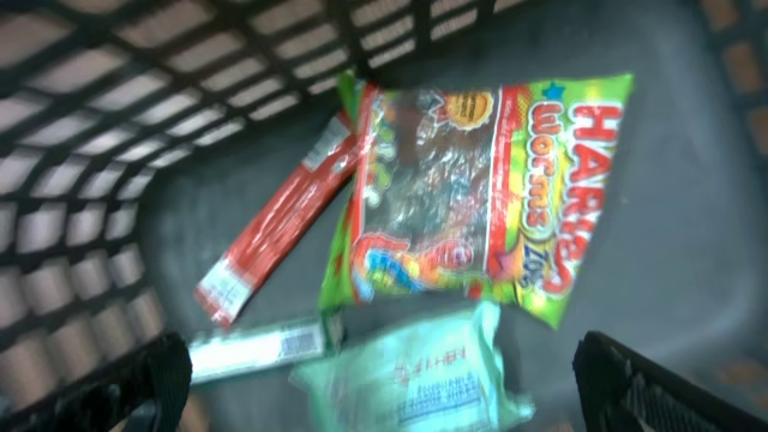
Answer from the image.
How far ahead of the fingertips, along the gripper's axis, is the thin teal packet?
About 8.5 cm along the axis.
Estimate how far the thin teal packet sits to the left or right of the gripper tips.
From here, 1.7 cm right.
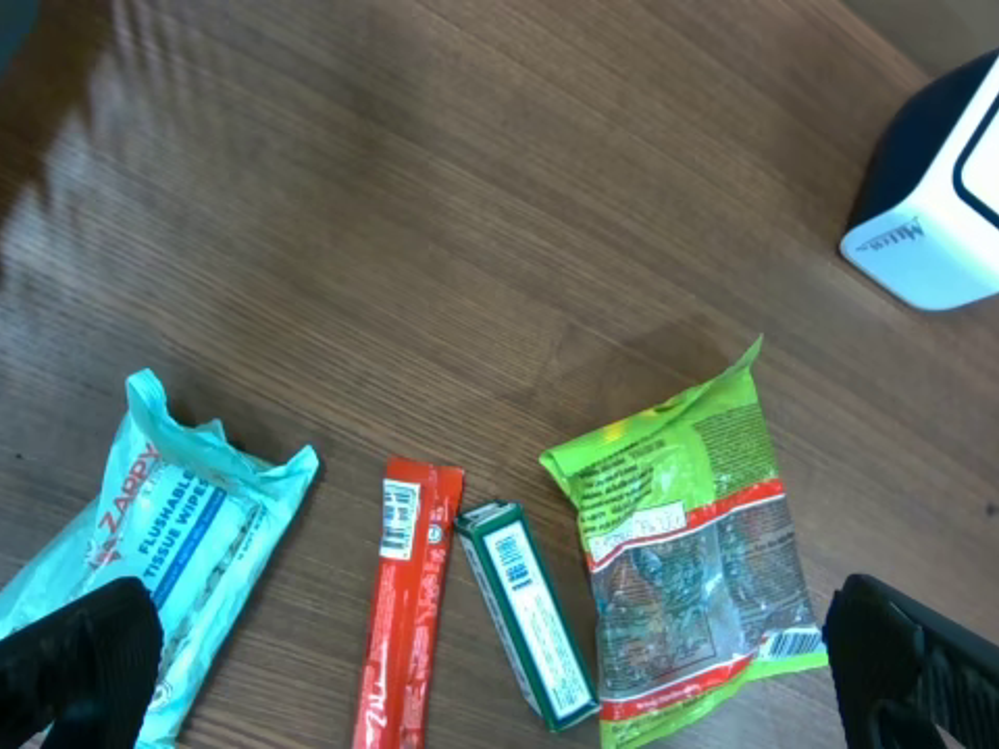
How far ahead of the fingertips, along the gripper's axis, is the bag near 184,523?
About 12.2 cm along the axis.
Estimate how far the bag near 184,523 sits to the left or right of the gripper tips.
From here, 11.2 cm left.
